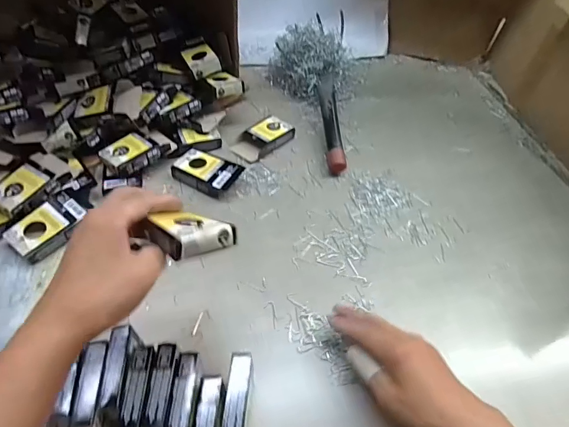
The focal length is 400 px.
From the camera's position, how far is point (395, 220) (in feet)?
1.824

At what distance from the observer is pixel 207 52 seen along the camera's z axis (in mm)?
626

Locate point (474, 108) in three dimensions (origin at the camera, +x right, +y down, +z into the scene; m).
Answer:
(0.348, -0.194, 0.750)

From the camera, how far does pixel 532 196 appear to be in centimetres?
61.8

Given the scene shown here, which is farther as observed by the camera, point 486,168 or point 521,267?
point 486,168

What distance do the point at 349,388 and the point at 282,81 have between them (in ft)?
1.865

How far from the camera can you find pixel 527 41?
73.6cm

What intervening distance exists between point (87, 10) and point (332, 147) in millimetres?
566

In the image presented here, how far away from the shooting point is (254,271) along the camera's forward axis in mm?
485

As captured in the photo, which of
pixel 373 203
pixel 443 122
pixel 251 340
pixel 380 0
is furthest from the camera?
pixel 380 0

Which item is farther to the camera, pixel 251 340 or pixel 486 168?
pixel 486 168

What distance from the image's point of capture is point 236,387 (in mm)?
341

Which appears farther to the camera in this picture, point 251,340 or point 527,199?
point 527,199

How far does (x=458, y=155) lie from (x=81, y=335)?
24.74 inches

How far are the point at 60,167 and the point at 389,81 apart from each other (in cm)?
62.9

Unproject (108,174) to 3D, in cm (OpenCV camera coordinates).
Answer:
(-25.7, -5.7, 56.4)

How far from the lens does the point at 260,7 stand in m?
0.875

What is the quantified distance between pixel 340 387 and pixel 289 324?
0.082 metres

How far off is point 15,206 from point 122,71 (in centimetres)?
25.6

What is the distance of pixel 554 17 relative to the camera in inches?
26.42

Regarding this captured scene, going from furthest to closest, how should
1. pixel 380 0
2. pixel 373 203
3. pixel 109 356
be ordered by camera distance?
pixel 380 0 > pixel 373 203 > pixel 109 356

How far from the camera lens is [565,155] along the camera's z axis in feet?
2.150

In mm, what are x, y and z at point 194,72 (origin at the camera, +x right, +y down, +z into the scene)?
(-144, -223, 619)
